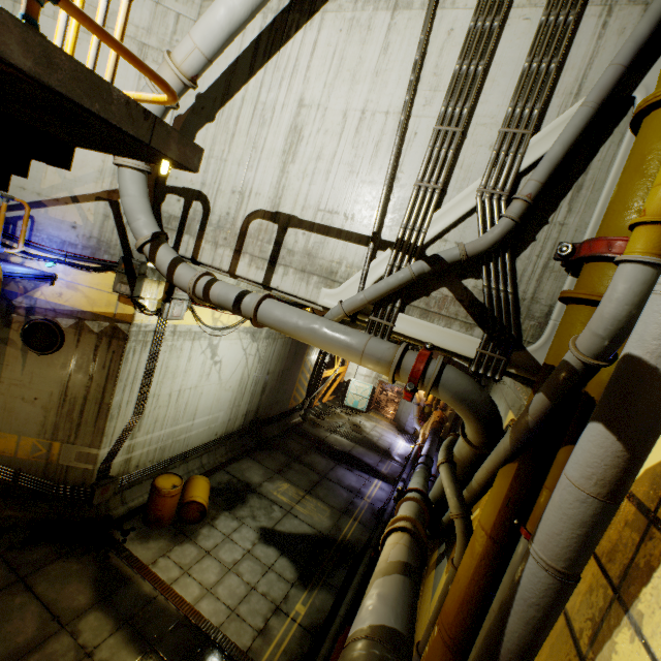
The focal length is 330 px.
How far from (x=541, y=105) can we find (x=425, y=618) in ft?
31.0

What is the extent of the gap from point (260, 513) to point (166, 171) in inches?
423

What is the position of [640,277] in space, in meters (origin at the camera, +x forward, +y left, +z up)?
(2.22, -2.09, 0.36)

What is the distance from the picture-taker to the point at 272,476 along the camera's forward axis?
12836mm

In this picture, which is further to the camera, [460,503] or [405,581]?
[460,503]

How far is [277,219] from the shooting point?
243 inches

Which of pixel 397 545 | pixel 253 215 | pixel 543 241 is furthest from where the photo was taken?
pixel 253 215

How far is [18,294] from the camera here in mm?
7254

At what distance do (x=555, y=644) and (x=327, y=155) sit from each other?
6.47m

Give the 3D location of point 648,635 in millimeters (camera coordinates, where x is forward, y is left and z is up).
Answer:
(1530, -1470, -1413)

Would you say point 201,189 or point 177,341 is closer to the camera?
point 201,189

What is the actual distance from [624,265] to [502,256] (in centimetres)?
240

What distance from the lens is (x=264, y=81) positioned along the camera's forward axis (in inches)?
248

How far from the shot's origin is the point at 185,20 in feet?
22.7

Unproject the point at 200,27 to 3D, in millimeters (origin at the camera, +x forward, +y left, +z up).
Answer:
(5273, 2068, 4837)

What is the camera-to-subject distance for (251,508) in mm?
10805

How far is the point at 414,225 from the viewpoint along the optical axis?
520 centimetres

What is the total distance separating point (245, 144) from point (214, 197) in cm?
121

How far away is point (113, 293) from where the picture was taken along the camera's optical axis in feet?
24.9

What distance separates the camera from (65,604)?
659 cm

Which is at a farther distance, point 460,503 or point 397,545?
point 460,503

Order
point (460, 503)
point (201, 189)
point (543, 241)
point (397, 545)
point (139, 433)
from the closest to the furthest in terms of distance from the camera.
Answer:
point (397, 545)
point (543, 241)
point (460, 503)
point (201, 189)
point (139, 433)

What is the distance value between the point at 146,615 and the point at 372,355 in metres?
7.38
